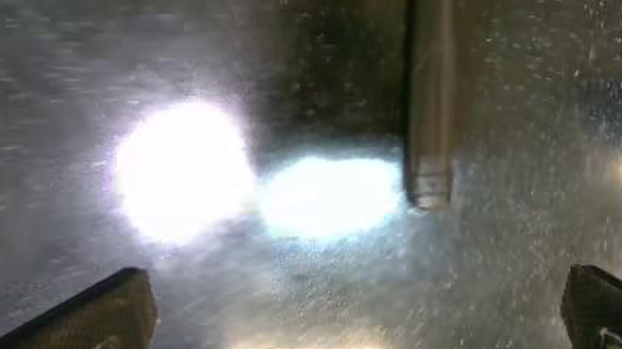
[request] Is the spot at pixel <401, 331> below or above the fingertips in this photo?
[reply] Below
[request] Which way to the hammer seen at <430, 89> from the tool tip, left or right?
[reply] Right
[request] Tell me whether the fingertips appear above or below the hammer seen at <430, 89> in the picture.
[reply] Below
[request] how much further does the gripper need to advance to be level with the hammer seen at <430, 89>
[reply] 0.075 m
